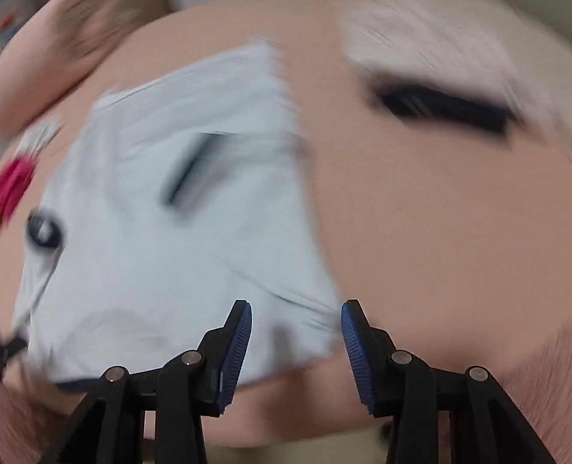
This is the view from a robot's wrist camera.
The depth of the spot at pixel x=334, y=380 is 13 cm.
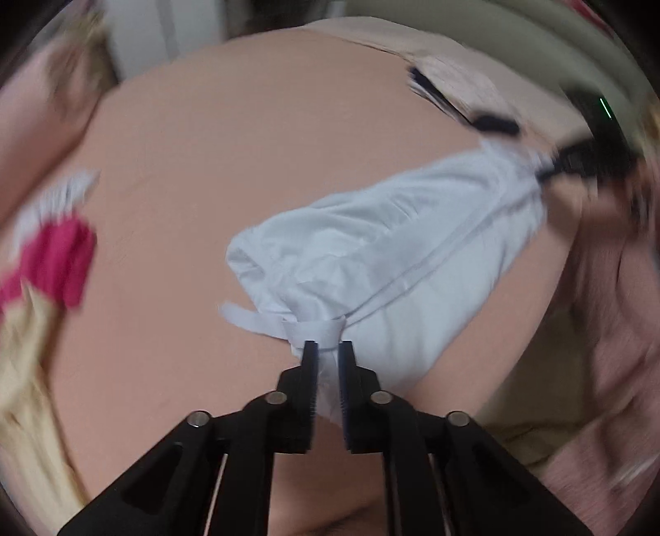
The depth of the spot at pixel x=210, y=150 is 29 cm.
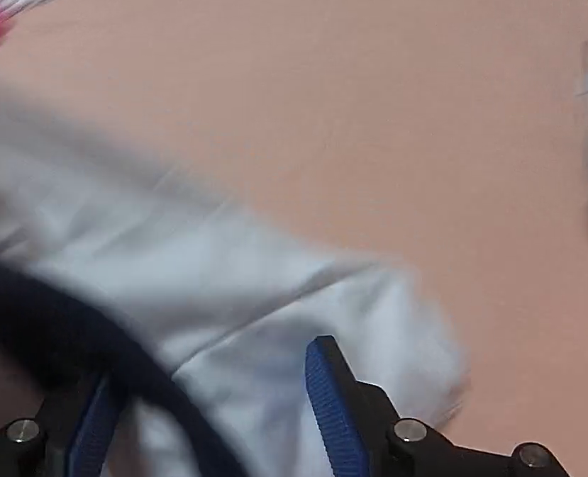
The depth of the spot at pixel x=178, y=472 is 10 cm.
